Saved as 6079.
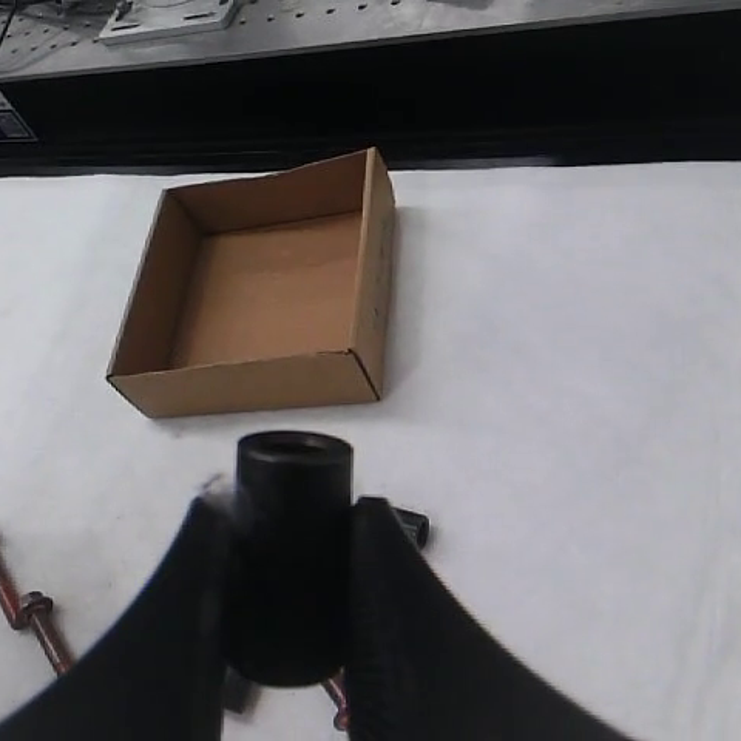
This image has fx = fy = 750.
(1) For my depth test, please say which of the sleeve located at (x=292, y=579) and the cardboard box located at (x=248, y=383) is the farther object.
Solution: The cardboard box
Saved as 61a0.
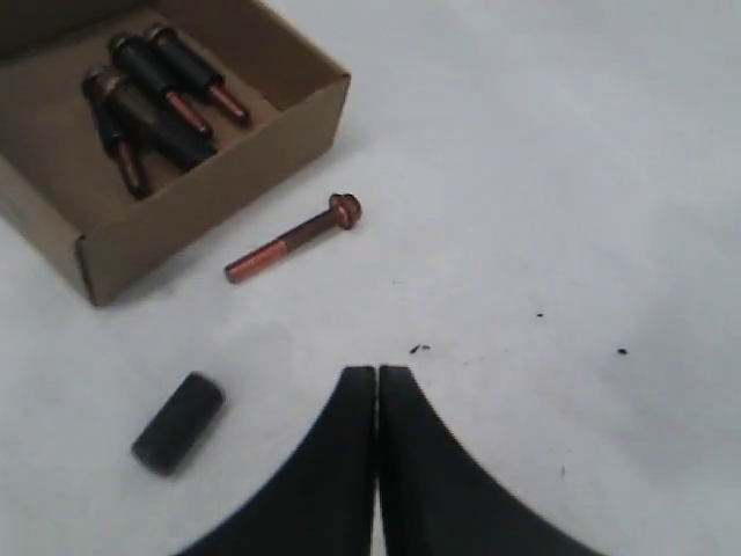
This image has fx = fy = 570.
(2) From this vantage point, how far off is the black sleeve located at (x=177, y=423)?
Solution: 8.7 inches
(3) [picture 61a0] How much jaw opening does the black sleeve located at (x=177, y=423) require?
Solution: 0.8 inches
